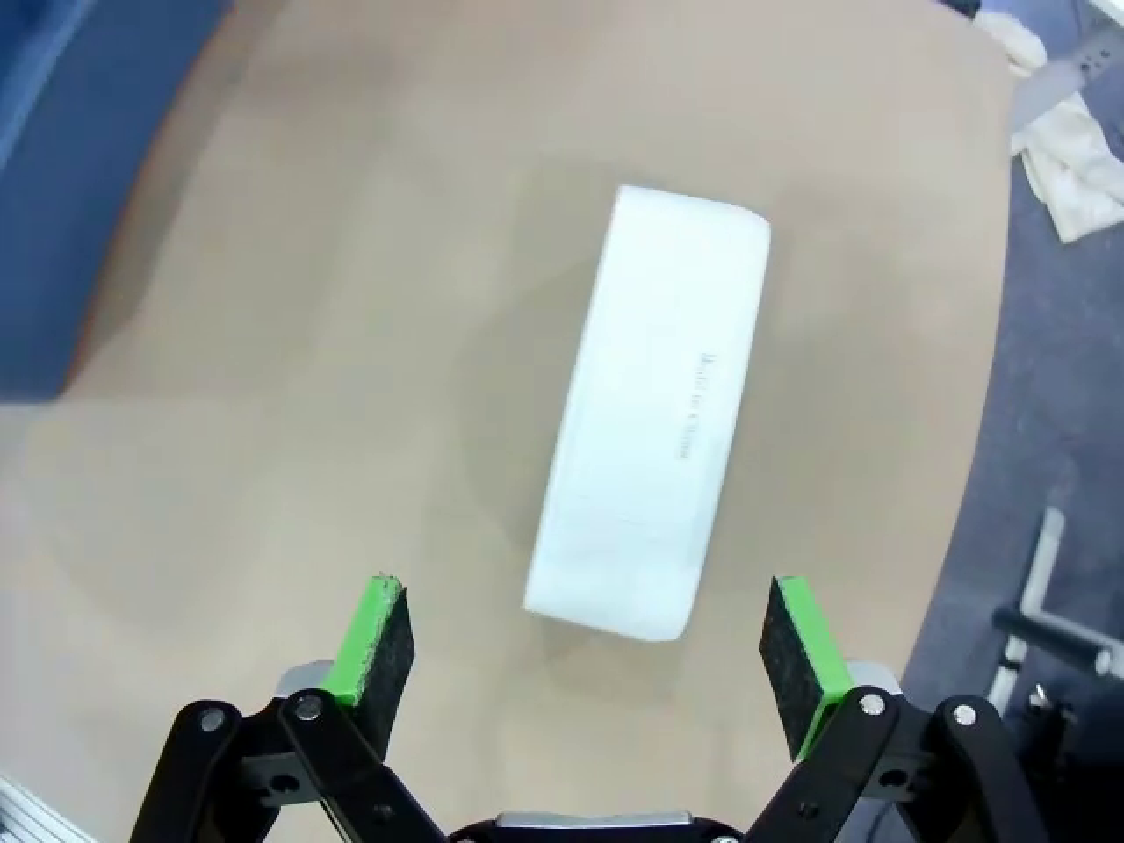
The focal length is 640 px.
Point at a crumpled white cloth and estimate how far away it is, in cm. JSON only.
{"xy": [1072, 122], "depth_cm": 99.8}
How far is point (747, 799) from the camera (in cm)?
24.8
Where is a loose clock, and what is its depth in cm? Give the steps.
Location: (652, 411)
Opposite edges: (602, 629), (699, 199)
Size in pixels = sqrt((699 - 602)^2 + (629 - 199)^2) = 441 px
Real size: about 13.2 cm
Distance = focal length * real size / size in pixels = 640 * 13.2 / 441 = 19.2 cm
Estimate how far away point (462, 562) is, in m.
0.250
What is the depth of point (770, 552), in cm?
25.0
